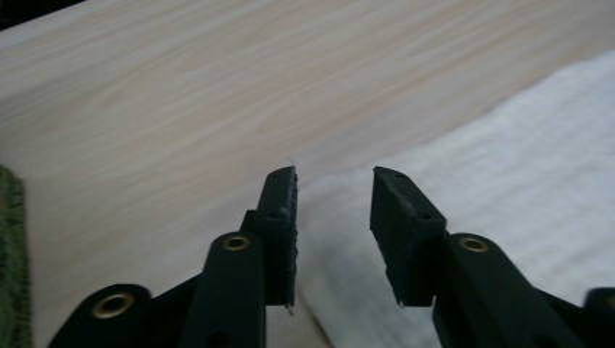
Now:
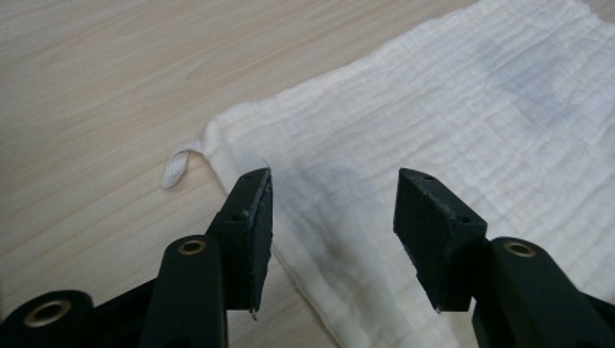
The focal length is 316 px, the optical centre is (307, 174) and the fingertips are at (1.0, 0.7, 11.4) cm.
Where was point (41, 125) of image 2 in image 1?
[97, 183]
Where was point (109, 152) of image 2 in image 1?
[167, 227]
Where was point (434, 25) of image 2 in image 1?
[579, 69]
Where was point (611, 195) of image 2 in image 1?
out of view
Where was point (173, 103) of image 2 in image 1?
[242, 165]
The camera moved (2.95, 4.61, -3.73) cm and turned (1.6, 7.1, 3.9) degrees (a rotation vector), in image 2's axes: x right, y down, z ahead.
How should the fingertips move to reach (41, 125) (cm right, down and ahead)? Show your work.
Same point in image 1: (97, 183)
Lens distortion: small
Without the rotation = (97, 183) rotated by (-1.6, -7.1, -3.9) degrees = (36, 210)
Disparity in y = 210 − 125 = 85 px
Pixels from centre = 210 − 174 = 36 px
Depth = (focal length × move down − pixels from centre × move ahead) ÷ disparity = (316 × 4.61 − 36 × (-3.73)) ÷ 85 = (1456.76 − (-134.28)) ÷ 85 = 1591.04 ÷ 85 = 18.7 cm
Right of the camera ≈ -16.0 cm
Down from the camera ≈ -2.9 cm
From the fingertips = (right, down, depth) − fingertips = (-16.0, -2.9, 18.7) − (1.0, 0.7, 11.4) = (-17.0, -3.6, 7.3) cm
Between the fingers? no
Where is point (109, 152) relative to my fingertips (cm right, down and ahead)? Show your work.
Same point in image 1: (167, 227)
Lens distortion: small
Without the rotation = (167, 227) rotated by (-1.6, -7.1, -3.9) degrees = (121, 251)
Disparity in y = 251 − 152 = 99 px
Pixels from centre = 251 − 174 = 77 px
Depth = (focal length × move down − pixels from centre × move ahead) ÷ disparity = (316 × 4.61 − 77 × (-3.73)) ÷ 99 = (1456.76 − (-287.21)) ÷ 99 = 1743.97 ÷ 99 = 17.6 cm
Right of the camera = (x − centre x) × depth ÷ focal length = (109 − 307) × 17.6 ÷ 316 = -11.0 cm
Down from the camera = (y − centre y) × depth ÷ focal length = (152 − 174) × 17.6 ÷ 316 = -1.2 cm
From the fingertips = (right, down, depth) − fingertips = (-11.0, -1.2, 17.6) − (1.0, 0.7, 11.4) = (-12.0, -1.9, 6.2) cm
Between the fingers? no
